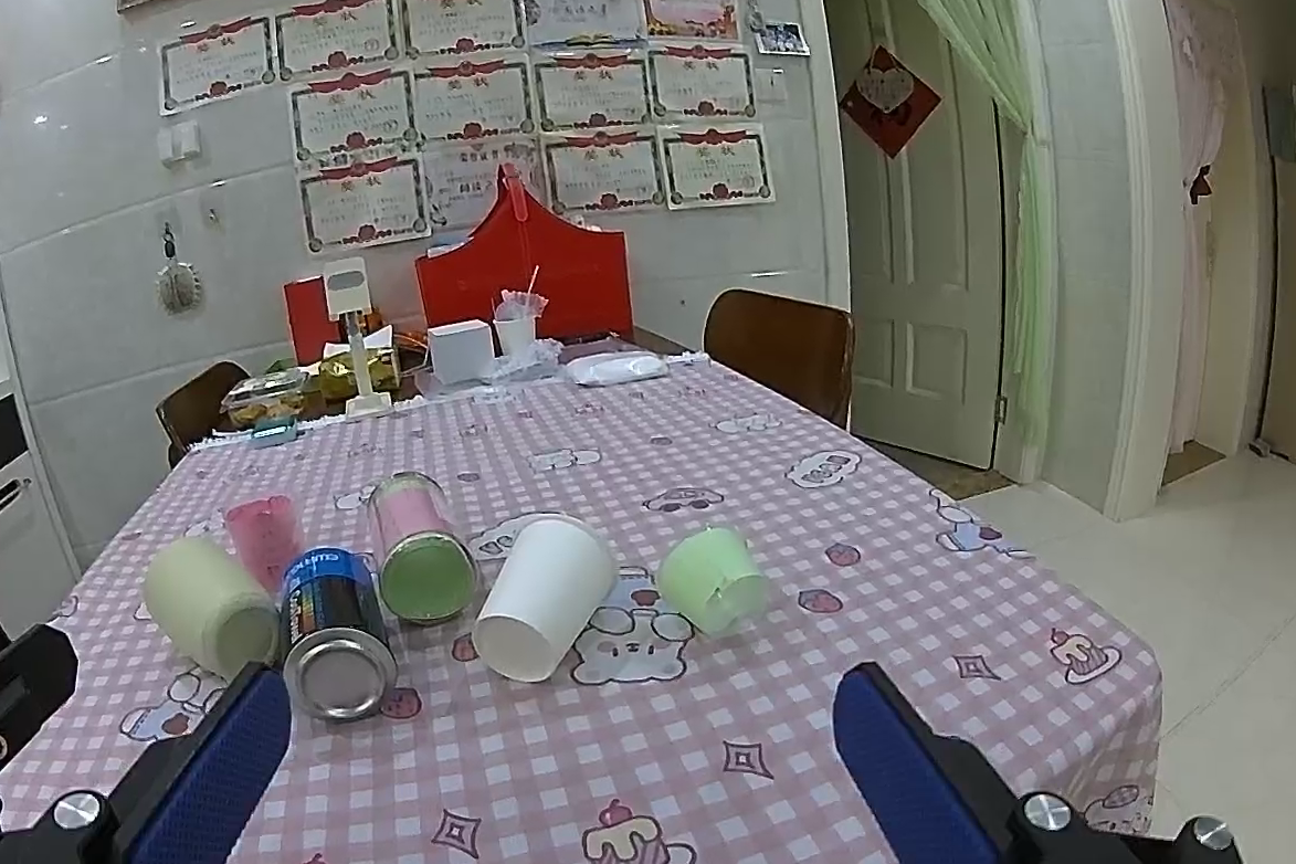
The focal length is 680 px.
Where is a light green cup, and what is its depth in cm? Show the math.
Position in the image: (713, 578)
Opposite edges: (672, 605), (751, 559)
Apparent size = sqrt((751 - 672)**2 + (605 - 559)**2) = 91 px
True size ~ 5.6 cm
Depth = focal length * true size / apparent size = 680 * 5.6 / 91 = 41.8 cm
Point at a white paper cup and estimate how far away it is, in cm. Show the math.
Position in the image: (559, 573)
Opposite edges: (504, 675), (584, 525)
Apparent size = sqrt((584 - 504)**2 + (675 - 525)**2) = 170 px
True size ~ 10.5 cm
Depth = focal length * true size / apparent size = 680 * 10.5 / 170 = 42.0 cm
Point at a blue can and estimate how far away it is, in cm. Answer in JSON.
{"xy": [338, 648], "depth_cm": 34.6}
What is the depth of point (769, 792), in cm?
28.8
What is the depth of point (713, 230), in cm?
154.5
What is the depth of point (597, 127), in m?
1.41
